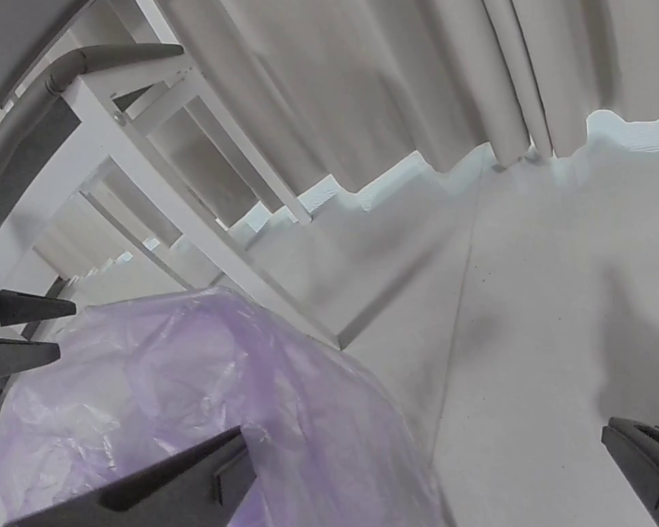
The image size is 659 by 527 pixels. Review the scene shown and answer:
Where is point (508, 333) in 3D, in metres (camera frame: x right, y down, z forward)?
(0.189, 0.079, 0.346)

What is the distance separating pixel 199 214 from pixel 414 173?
1.510 ft

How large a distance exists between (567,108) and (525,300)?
276 millimetres

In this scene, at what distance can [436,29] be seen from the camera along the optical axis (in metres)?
0.460

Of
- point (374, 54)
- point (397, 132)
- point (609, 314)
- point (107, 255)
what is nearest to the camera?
point (609, 314)

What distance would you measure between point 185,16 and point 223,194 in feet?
1.437

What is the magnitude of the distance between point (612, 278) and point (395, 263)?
311 millimetres

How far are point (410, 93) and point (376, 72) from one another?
127mm

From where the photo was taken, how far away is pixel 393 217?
24.46 inches

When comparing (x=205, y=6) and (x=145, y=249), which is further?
(x=145, y=249)

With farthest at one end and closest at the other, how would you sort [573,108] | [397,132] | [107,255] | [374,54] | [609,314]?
[107,255] → [397,132] → [374,54] → [573,108] → [609,314]

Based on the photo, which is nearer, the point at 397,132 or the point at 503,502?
the point at 503,502

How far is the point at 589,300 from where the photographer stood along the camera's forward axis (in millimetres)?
305

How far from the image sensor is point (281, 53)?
549 mm

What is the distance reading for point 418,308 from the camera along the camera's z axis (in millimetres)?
450

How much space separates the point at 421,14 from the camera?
1.476 ft

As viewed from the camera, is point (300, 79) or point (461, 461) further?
point (300, 79)

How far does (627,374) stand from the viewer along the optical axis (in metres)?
0.237

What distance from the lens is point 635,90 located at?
0.344 m

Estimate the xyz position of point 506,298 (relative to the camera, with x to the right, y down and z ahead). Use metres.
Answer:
(0.204, 0.043, 0.376)

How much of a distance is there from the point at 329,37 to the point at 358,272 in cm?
39.9

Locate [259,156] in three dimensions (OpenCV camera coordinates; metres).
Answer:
(-0.143, -0.203, 0.690)

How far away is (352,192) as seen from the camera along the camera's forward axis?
2.342 ft
